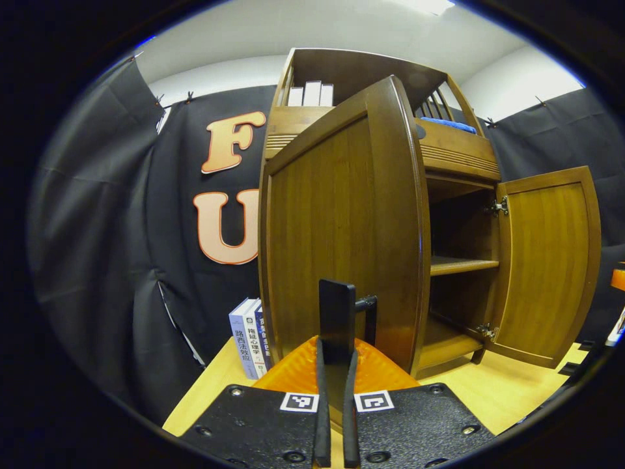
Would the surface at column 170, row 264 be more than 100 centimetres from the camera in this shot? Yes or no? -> No.
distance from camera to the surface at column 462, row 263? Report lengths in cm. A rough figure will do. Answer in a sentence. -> From where the picture was taken, the surface at column 462, row 263 is about 41 centimetres away.
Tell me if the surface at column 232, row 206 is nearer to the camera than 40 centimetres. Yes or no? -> No.
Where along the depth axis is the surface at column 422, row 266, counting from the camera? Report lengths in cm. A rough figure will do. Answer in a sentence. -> In camera coordinates, the surface at column 422, row 266 has a depth of 11 centimetres.
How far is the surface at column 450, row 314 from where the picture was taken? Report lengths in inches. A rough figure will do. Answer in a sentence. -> The surface at column 450, row 314 sits 22 inches from the camera.
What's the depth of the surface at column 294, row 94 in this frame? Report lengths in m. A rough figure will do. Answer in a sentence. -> From the lens, the surface at column 294, row 94 is about 0.46 metres away.
